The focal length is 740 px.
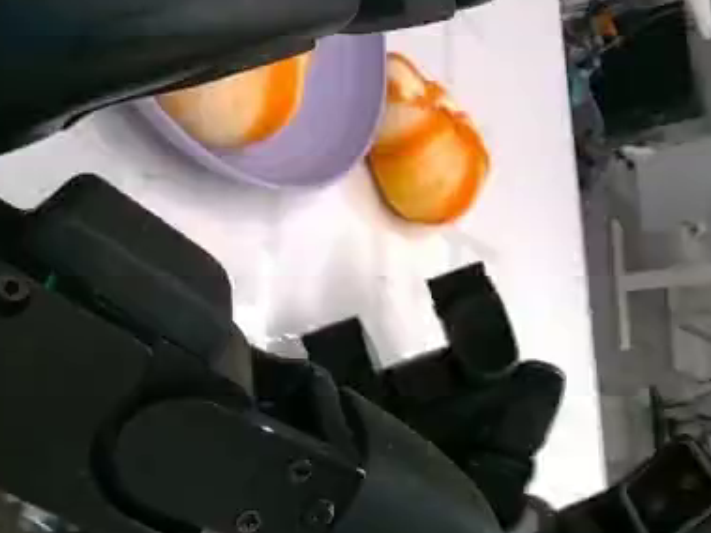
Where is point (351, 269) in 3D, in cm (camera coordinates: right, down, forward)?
(-0.2, 0.1, 39.2)

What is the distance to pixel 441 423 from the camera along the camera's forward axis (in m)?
0.290

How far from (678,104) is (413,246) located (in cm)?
270.4

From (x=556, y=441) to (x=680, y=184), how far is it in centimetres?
321.2

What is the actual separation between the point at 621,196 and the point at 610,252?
0.423 meters

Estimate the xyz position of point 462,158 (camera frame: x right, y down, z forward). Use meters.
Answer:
(0.062, -0.063, 0.429)

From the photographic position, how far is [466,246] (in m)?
0.505

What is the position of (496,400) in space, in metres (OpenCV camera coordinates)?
(0.054, 0.051, 0.287)

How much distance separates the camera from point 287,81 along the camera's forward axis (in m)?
0.304

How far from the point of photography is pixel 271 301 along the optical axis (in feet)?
1.100

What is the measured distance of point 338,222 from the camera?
38.9 cm

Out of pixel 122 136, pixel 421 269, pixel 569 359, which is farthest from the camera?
pixel 569 359

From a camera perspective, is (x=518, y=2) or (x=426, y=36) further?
(x=518, y=2)

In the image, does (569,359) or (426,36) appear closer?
(426,36)

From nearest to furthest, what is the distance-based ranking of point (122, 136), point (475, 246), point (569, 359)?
point (122, 136) → point (475, 246) → point (569, 359)

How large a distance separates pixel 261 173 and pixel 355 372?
0.315 ft

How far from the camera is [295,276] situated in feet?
1.155

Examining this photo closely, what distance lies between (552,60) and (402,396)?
0.552 meters

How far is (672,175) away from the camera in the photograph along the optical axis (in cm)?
344.5

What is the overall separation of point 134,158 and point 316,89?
5.04 inches

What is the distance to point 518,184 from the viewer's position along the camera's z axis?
606 mm

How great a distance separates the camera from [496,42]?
62.3cm
